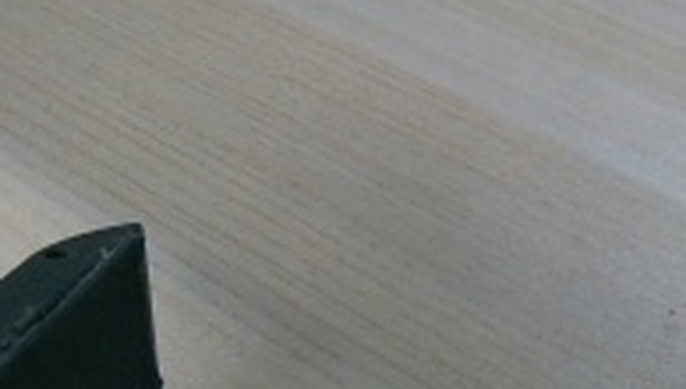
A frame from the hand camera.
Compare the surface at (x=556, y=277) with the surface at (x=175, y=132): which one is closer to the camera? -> The surface at (x=556, y=277)
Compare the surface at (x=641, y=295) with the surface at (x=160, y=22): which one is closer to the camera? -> The surface at (x=641, y=295)
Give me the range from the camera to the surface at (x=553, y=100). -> Approx. 0.125 metres
